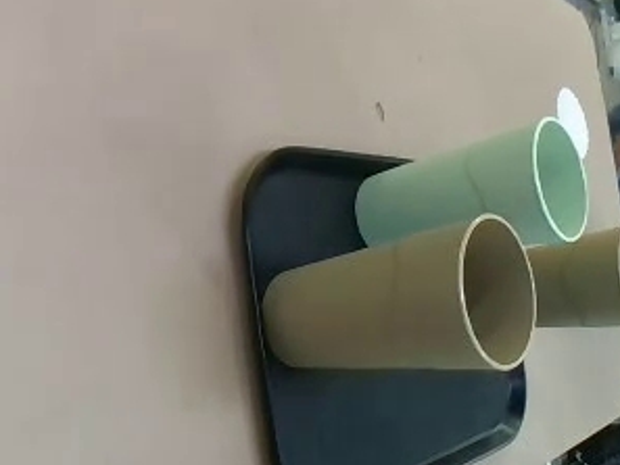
camera range to pixel (145, 384) (mm) = 417
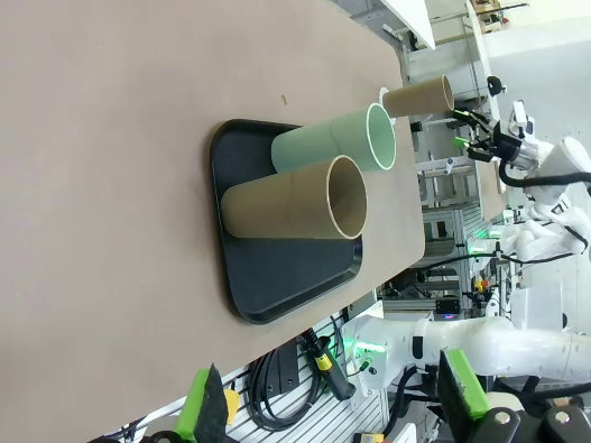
camera range to pixel (462, 67) (mm) = 3560
